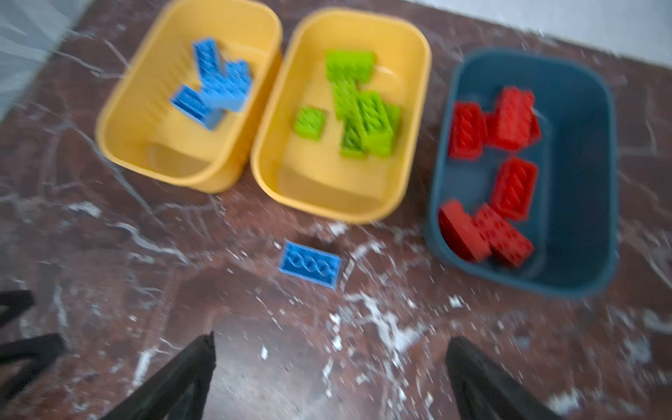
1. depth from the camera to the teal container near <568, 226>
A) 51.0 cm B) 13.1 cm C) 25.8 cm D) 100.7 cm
C
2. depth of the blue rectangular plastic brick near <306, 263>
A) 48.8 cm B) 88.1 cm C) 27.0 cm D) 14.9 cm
C
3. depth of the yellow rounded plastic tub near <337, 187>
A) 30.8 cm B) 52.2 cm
A
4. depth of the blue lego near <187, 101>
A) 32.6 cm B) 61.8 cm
A
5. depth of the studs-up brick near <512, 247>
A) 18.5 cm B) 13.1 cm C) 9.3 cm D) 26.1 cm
D
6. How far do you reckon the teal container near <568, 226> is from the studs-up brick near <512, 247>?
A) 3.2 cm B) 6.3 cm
B
